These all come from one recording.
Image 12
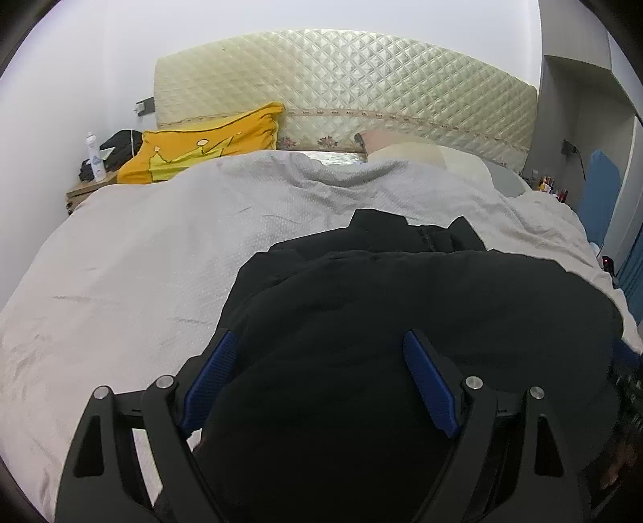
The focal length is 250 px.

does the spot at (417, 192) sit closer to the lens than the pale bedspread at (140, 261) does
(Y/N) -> N
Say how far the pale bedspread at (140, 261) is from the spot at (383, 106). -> 880 millimeters
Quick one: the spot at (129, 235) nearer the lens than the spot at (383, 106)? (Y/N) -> Y
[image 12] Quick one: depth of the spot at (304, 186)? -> 439 millimeters
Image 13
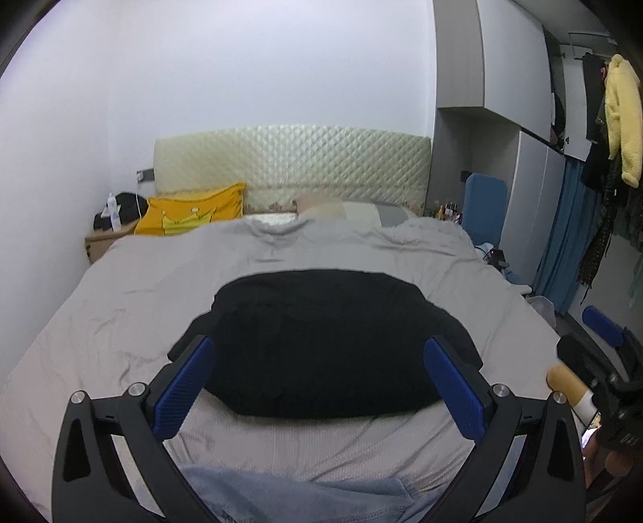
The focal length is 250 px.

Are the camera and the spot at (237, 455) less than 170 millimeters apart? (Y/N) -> N
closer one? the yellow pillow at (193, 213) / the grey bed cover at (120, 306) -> the grey bed cover
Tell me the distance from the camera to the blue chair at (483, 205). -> 1108 millimeters
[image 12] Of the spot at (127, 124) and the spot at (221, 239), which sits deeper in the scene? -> the spot at (127, 124)
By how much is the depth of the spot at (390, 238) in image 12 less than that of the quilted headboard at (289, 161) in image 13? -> 979 millimeters
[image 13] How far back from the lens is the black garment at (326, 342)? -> 350 millimeters
